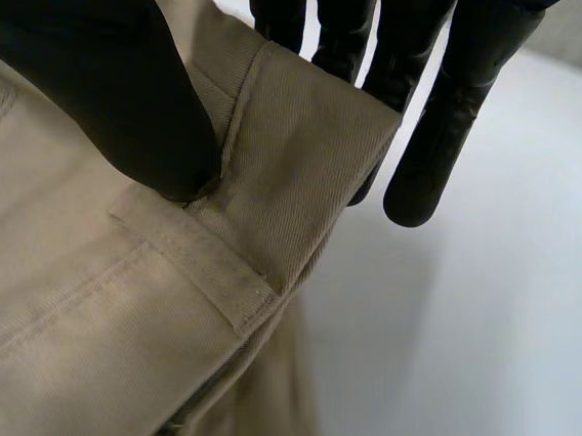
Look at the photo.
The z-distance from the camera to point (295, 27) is 14.2cm.
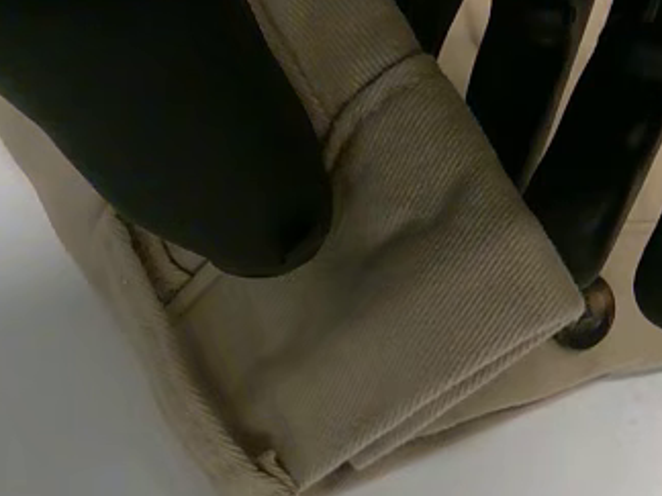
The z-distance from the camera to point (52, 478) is 14.6cm.
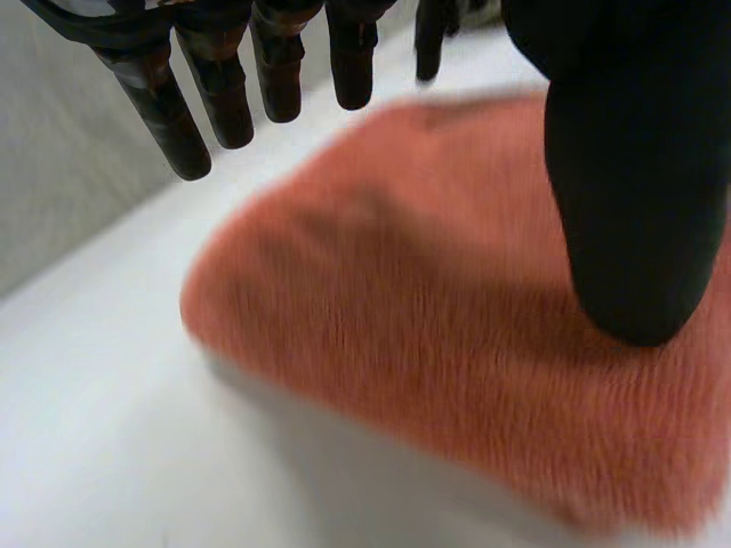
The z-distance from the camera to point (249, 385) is 21.7cm.
